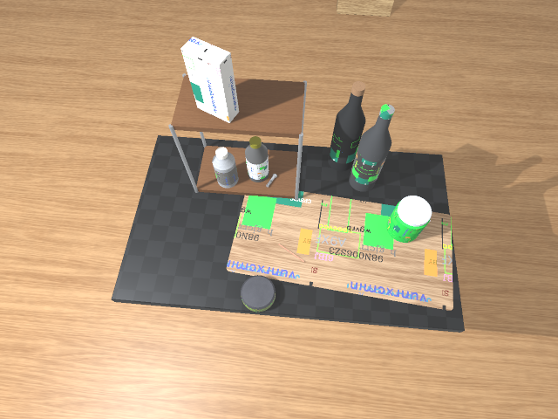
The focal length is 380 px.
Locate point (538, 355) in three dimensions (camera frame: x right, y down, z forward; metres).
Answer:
(1.176, 0.662, 1.729)

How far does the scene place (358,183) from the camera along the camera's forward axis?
106.3 cm

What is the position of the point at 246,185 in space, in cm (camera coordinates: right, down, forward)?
(-9.3, -6.8, 108.7)

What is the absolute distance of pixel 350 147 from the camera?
1.02 metres

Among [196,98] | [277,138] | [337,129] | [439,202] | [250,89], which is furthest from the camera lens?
[277,138]

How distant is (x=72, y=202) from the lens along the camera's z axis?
2.10 m

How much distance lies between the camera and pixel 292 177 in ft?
3.60

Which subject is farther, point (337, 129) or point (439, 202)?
point (439, 202)

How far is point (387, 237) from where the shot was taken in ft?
3.37

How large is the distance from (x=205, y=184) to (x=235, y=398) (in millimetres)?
1056

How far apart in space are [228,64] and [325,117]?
170.6 cm

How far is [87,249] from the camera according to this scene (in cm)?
197.0

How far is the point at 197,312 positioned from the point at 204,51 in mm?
1387

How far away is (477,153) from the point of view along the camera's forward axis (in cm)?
223.0

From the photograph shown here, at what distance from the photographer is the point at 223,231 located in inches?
40.88

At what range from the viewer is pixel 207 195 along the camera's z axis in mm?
1089

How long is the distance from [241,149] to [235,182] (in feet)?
0.40

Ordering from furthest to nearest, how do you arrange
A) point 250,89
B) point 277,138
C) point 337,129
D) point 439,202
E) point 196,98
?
point 277,138 > point 439,202 > point 337,129 > point 250,89 > point 196,98

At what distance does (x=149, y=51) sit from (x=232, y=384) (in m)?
2.19

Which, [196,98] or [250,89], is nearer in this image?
[196,98]

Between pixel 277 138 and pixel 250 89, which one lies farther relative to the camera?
pixel 277 138

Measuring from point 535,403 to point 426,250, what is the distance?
1198 millimetres

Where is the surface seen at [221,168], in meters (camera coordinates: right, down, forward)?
(-0.149, -0.108, 0.997)
